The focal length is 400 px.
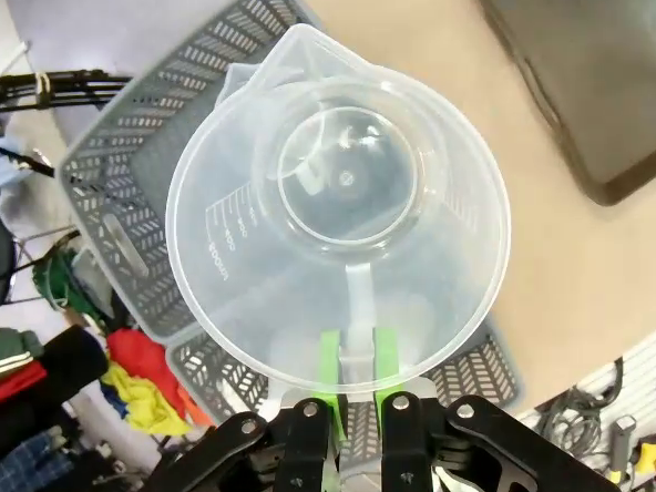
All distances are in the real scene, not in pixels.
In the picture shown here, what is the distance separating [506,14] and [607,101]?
148mm

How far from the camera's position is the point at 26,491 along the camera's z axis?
758mm

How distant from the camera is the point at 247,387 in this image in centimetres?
47.4

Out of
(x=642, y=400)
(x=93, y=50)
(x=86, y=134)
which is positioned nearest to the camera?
(x=86, y=134)

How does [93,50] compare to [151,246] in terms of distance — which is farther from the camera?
[93,50]

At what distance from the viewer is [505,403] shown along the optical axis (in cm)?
34.2

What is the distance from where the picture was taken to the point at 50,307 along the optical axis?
1572 mm

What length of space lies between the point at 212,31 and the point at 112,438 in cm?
238.7

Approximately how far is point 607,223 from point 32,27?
2.29 metres

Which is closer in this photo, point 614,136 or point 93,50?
point 614,136

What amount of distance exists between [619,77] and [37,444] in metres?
1.49

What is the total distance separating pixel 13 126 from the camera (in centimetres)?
150.8

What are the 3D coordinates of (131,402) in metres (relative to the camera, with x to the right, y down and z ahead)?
(-0.795, 0.635, 1.411)

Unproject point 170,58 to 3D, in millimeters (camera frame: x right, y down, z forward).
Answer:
(-137, -164, 307)

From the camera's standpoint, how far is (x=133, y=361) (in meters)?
1.42

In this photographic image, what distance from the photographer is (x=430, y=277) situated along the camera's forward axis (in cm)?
14.8

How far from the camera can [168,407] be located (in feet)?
4.57

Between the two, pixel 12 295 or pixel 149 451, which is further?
pixel 149 451

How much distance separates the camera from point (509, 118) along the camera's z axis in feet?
1.27

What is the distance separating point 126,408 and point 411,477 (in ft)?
5.69

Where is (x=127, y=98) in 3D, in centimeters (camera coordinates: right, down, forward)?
(-18.4, -13.6, 32.2)

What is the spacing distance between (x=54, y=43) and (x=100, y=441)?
7.250 feet

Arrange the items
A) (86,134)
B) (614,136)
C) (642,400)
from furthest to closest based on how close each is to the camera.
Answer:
(642,400) → (614,136) → (86,134)
